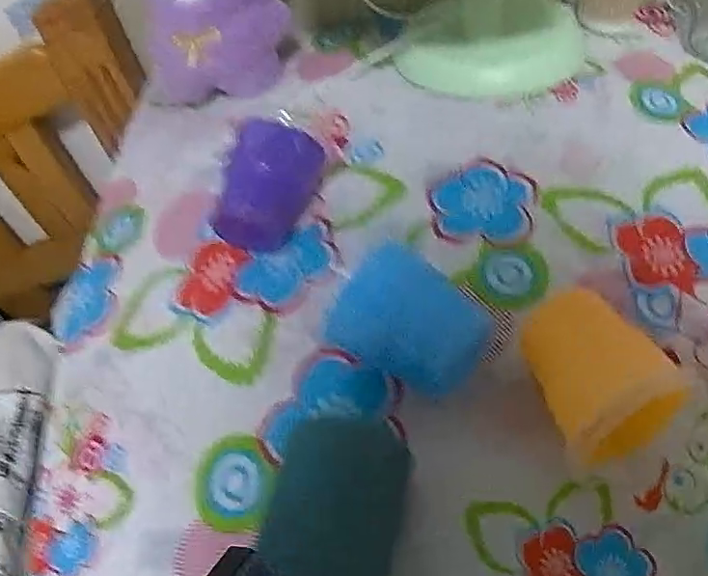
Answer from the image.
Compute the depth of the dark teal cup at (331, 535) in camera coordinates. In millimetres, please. Estimated at 242 mm.
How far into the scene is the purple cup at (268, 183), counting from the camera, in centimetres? I'd say 38.4 cm.
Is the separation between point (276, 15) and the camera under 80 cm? yes
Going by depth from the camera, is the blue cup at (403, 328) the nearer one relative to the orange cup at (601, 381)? no
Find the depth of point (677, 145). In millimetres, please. Estimated at 401 mm.
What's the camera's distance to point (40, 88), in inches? Roughly 22.2 in from the viewpoint.
